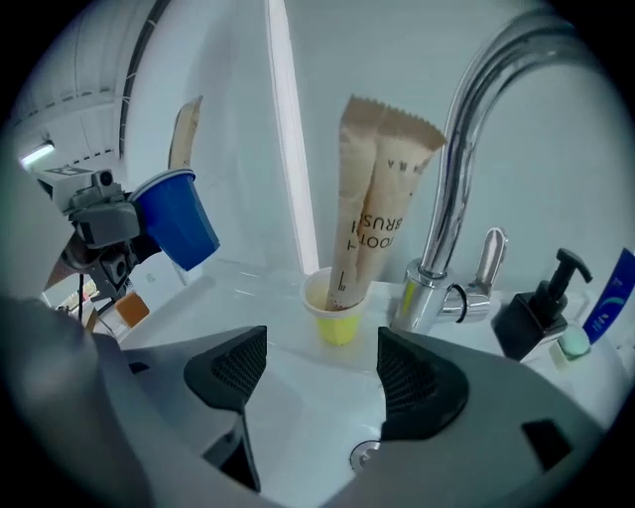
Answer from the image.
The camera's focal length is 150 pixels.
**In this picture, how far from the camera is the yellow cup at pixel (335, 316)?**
~0.13 meters

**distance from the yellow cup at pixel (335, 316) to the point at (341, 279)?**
~0.05 meters

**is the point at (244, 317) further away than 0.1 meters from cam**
yes

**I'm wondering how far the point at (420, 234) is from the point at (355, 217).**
~0.30 meters

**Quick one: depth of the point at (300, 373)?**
~0.16 meters

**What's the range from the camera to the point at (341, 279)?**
~0.10 meters

